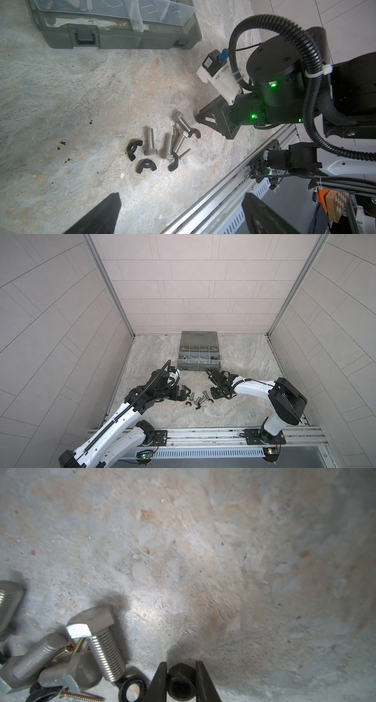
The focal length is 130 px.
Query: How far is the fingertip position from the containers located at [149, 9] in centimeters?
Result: roughly 33.6 cm
